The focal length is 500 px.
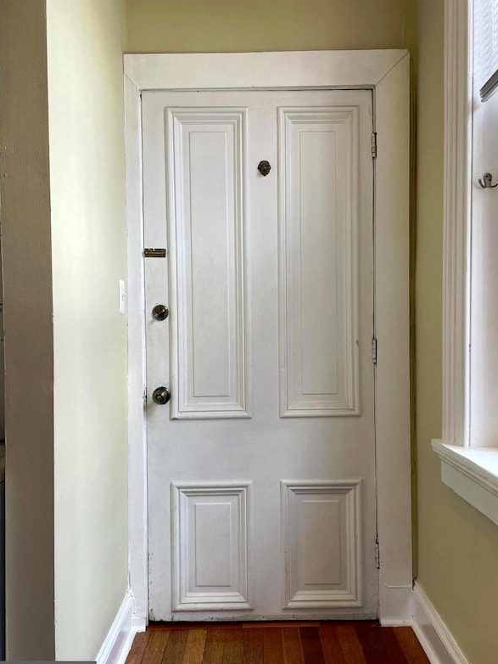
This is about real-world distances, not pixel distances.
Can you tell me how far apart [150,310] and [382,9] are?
4.60 feet

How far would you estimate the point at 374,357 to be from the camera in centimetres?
186

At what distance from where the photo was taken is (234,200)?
6.13 ft

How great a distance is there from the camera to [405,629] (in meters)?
1.80

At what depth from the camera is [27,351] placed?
44.7 inches

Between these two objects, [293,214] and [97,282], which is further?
[293,214]

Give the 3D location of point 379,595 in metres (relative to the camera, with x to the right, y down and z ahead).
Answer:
(0.49, 0.98, 1.85)

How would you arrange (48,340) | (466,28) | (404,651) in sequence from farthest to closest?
1. (404,651)
2. (466,28)
3. (48,340)

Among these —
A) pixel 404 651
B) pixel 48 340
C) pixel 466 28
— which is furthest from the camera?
pixel 404 651

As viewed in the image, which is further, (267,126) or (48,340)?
(267,126)

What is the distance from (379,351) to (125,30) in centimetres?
151

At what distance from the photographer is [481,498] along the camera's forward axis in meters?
1.25

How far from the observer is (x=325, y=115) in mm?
1859

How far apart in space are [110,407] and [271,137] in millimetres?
1127

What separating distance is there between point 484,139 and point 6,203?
4.07 ft

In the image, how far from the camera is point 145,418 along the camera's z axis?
6.15 ft

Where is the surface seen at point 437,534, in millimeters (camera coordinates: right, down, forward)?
(622, 669, 1642)

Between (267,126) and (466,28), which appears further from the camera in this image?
(267,126)

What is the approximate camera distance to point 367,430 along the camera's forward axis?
187 cm

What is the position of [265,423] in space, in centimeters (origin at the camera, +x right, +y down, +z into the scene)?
(6, 34, 187)

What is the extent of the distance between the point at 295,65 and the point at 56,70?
3.17 feet

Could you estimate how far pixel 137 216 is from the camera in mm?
1858

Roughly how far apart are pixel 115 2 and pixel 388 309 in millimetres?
1442
